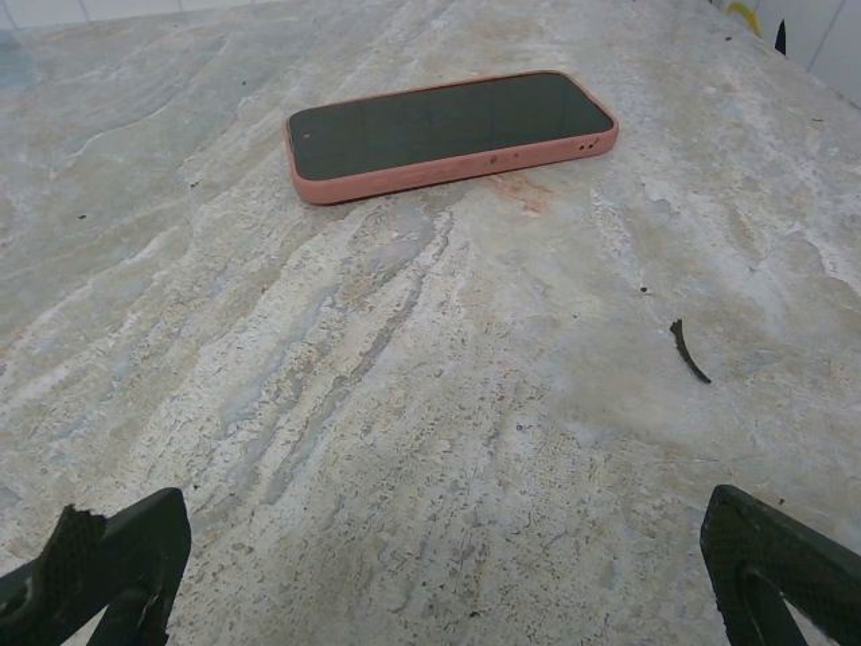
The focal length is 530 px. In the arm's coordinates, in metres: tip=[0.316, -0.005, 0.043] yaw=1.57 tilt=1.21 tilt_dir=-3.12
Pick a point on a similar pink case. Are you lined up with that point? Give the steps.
Similar pink case: pixel (451, 133)
Going straight down, the gripper lands at: (455, 582)
Offset right in the picture ≈ 0.003 m
Offset up in the picture ≈ 0.184 m
Picture right, in the arm's axes = (cos(yaw), sin(yaw)) = (cos(1.57), sin(1.57)) = (0.001, 1.000)
Picture up, in the arm's axes = (-sin(yaw), cos(yaw)) = (-1.000, 0.001)
Move = offset right × picture right + offset up × picture up = 0.003 × (0.001, 1.000) + 0.184 × (-1.000, 0.001) = (-0.184, 0.003) m
Target = tip + move = (0.316, -0.005) + (-0.184, 0.003) = (0.132, -0.002) m
Length of the move = √((-0.184)² + 0.003²) = 0.184 m
Lined up (within 0.02 m)? 0.184 ≥ 0.02, so no
